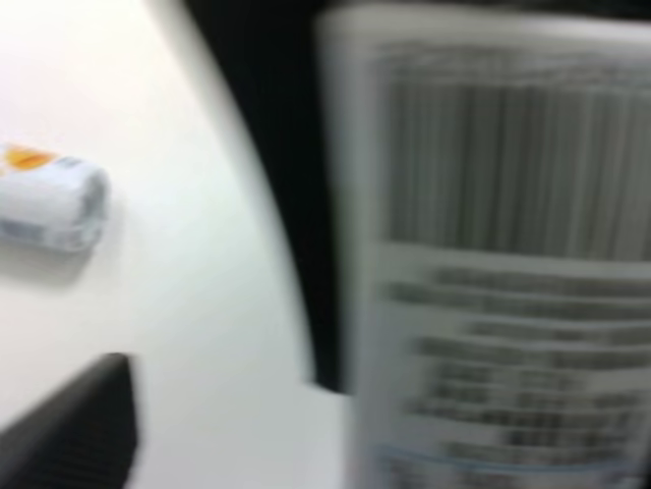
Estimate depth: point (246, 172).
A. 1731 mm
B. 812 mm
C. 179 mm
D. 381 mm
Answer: D
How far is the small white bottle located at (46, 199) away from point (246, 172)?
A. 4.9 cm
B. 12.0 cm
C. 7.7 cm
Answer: B
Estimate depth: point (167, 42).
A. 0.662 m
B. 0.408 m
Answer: B
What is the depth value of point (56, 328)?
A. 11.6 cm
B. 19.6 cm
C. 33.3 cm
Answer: C
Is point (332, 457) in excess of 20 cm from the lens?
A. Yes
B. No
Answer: A
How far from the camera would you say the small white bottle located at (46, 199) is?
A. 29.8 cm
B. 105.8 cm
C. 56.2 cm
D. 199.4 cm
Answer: A
